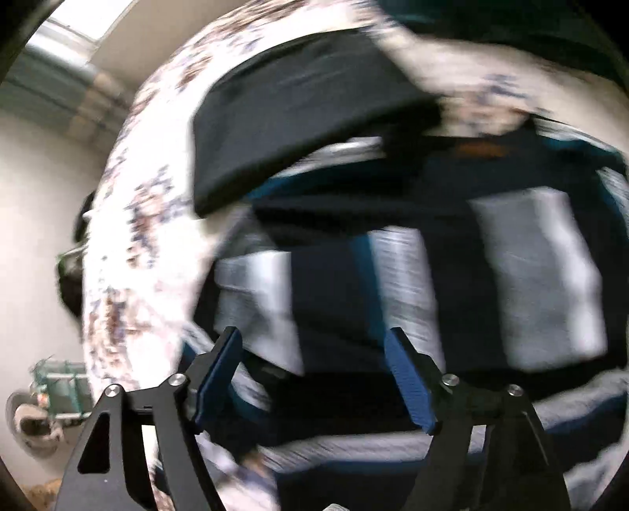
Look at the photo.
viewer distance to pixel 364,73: 0.24 m.
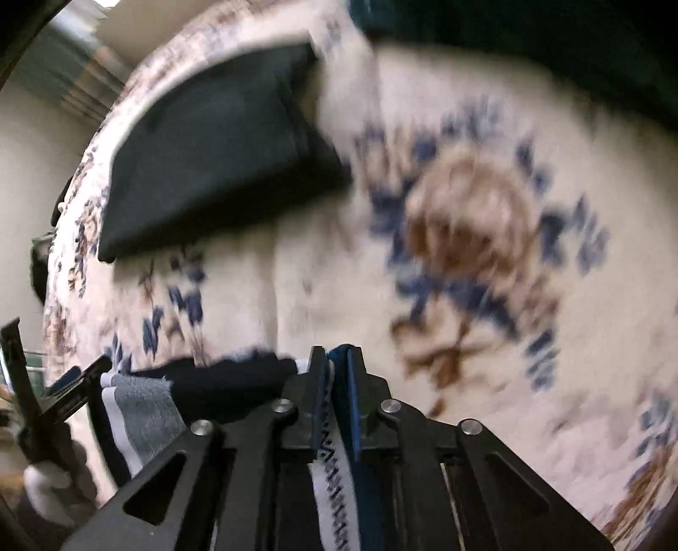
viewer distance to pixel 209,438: 0.06 m.
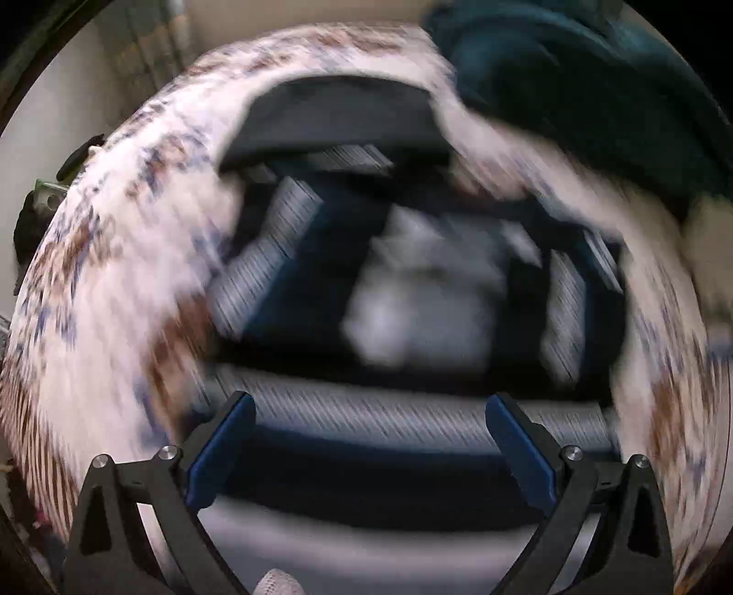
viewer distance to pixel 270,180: 0.29 m.
